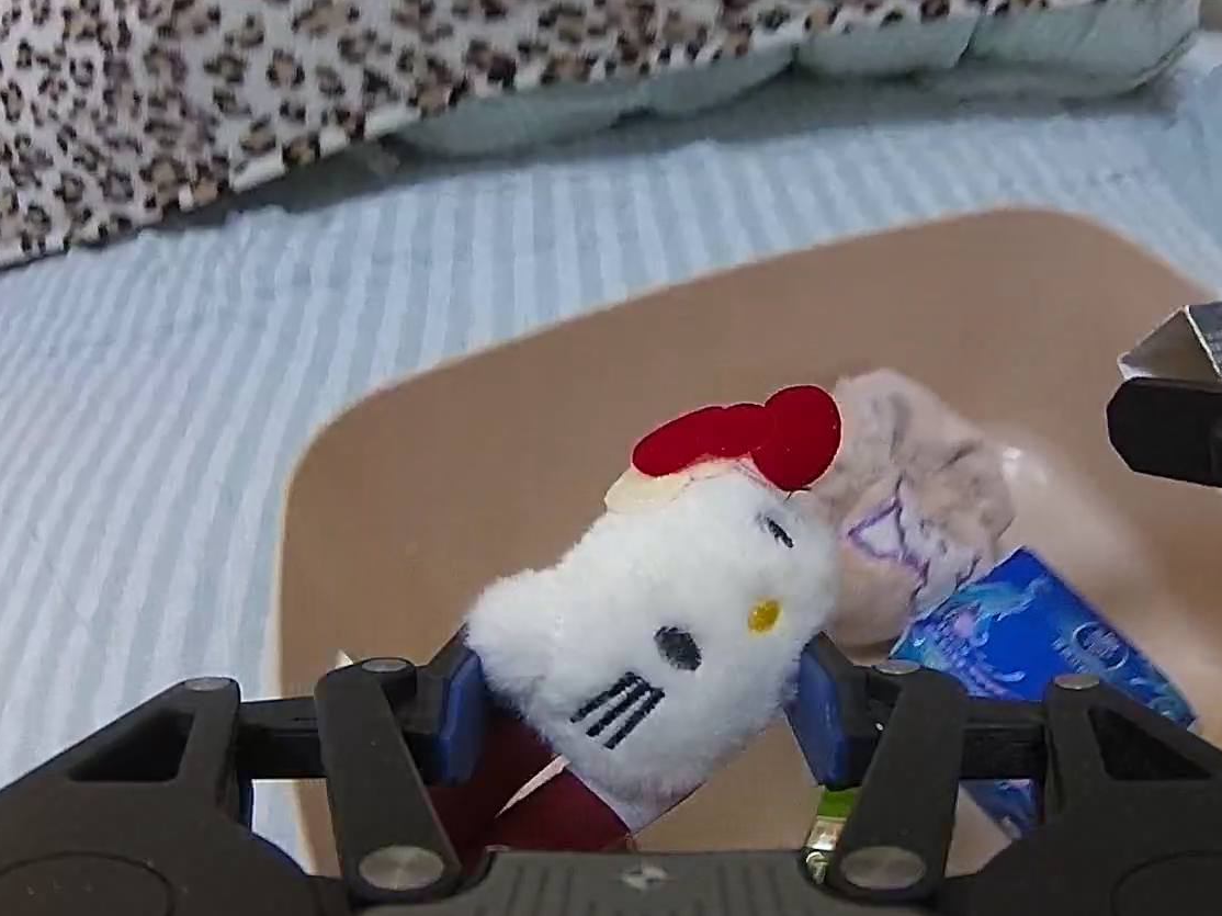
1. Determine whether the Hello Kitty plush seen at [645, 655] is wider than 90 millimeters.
No.
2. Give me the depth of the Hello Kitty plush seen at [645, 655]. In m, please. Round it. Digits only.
0.12
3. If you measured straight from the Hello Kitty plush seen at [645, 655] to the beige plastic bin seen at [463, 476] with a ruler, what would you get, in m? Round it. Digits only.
0.15
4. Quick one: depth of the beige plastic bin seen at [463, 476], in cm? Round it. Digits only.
25
